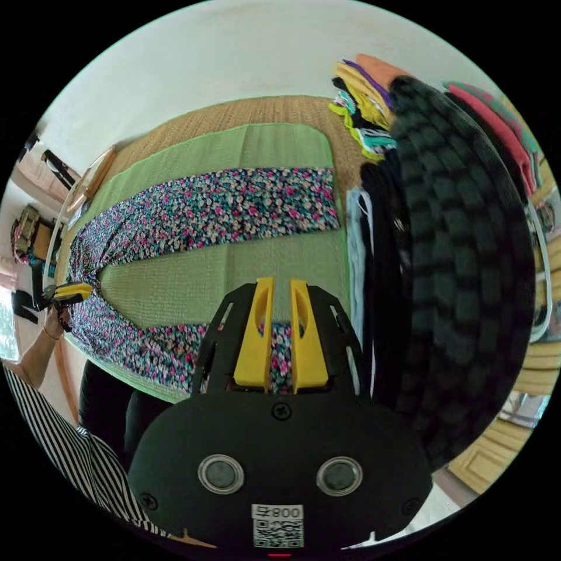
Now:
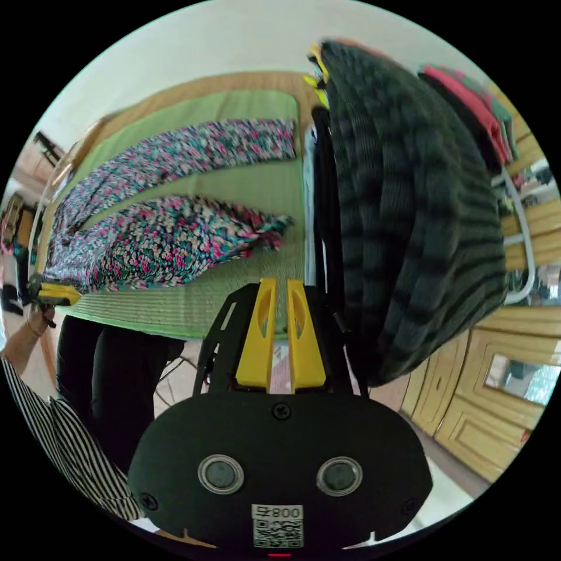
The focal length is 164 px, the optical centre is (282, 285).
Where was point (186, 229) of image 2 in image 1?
hidden
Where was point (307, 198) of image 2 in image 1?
[353, 285]
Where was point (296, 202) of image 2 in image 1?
[341, 288]
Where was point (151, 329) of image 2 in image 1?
hidden
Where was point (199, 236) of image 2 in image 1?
hidden
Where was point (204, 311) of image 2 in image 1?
hidden
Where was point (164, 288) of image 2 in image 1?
hidden
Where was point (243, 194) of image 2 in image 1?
[282, 277]
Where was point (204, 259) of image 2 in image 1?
hidden
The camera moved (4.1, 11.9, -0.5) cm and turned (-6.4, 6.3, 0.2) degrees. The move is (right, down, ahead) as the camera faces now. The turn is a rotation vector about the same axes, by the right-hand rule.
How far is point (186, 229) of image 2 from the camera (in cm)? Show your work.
Same point in image 1: hidden, so can't triangulate
Depth by eye: about 23.2 cm
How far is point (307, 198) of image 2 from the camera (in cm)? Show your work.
Same point in image 1: (353, 285)
Lens distortion: too large to triangulate
Depth by eye: about 25.7 cm
